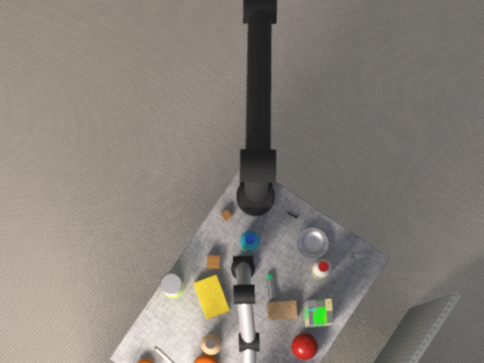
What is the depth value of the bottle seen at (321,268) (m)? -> 3.64 meters
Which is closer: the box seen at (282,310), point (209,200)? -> the box seen at (282,310)
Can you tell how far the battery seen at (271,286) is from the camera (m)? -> 3.76 meters
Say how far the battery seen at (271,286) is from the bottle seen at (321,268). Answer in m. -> 0.19 meters
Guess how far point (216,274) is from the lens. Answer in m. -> 3.74 meters
